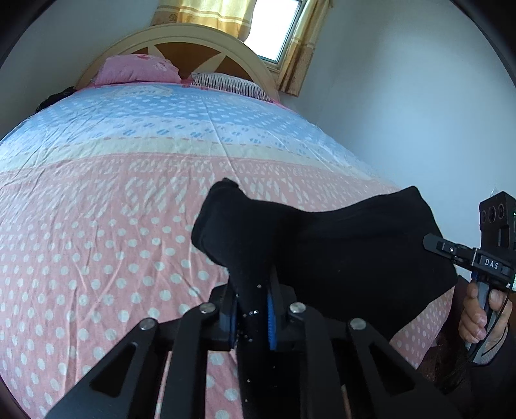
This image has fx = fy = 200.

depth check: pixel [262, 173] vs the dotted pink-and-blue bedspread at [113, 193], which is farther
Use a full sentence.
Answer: Comparing the dotted pink-and-blue bedspread at [113, 193] and pixel [262, 173], the more distant object is pixel [262, 173].
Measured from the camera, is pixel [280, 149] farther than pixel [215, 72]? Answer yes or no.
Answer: No
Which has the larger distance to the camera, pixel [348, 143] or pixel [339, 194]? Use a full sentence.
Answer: Between pixel [348, 143] and pixel [339, 194], the more distant from the lens is pixel [348, 143].
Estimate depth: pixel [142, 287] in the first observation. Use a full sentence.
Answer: The depth of pixel [142, 287] in the first observation is 13.7 cm.
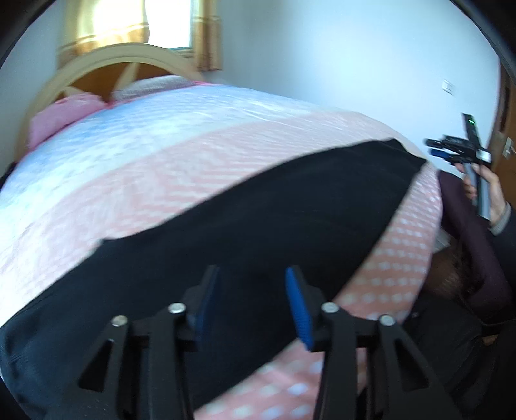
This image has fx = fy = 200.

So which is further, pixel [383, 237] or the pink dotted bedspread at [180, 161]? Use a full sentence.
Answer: Of pixel [383, 237] and the pink dotted bedspread at [180, 161], the one farther from the camera is the pink dotted bedspread at [180, 161].
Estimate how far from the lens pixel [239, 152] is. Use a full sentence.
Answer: Pixel [239, 152] sits 31.8 cm from the camera.
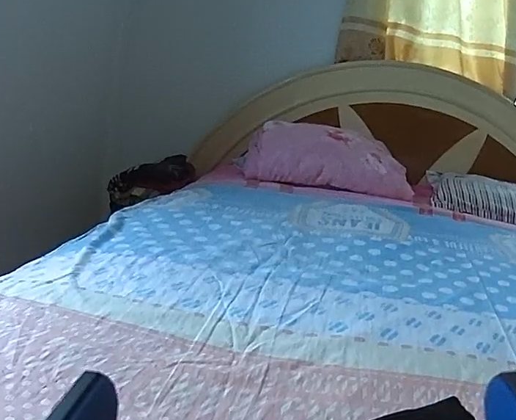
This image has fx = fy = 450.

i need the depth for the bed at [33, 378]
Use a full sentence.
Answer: The bed at [33, 378] is at a depth of 41.2 cm.
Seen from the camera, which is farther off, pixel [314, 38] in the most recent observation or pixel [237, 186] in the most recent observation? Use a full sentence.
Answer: Between pixel [314, 38] in the most recent observation and pixel [237, 186] in the most recent observation, the greater distance from the camera belongs to pixel [314, 38] in the most recent observation.
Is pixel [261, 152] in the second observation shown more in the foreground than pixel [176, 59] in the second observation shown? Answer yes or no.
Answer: Yes
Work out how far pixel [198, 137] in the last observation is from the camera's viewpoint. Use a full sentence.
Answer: Measured from the camera, pixel [198, 137] in the last observation is 208.8 cm away.
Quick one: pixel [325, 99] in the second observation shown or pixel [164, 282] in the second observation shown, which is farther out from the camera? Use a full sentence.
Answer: Out of pixel [164, 282] in the second observation shown and pixel [325, 99] in the second observation shown, the one further from the camera is pixel [325, 99] in the second observation shown.
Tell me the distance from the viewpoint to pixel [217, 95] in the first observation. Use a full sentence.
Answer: The distance between the lens and pixel [217, 95] in the first observation is 93.8 cm.
